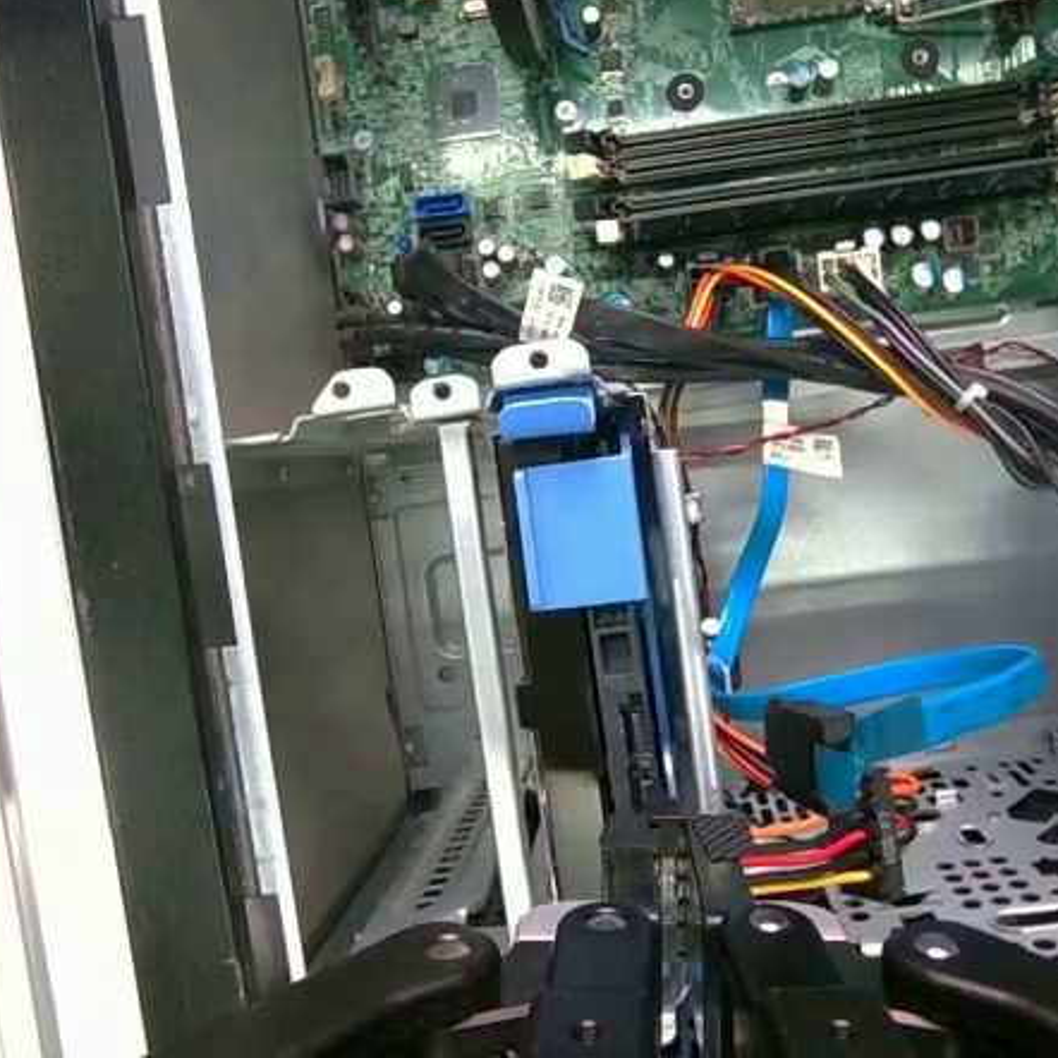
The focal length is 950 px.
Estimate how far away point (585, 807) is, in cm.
17.9
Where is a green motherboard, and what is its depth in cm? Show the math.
Location: (719, 39)
Endpoints: (314, 112), (1052, 112)
Size in pixels = 1052 − 314 = 738 px
Real size ≈ 23.5 cm
Depth = focal length × real size / size in pixels = 950 × 23.5 / 738 = 30.3 cm
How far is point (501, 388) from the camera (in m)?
0.171
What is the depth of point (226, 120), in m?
0.237
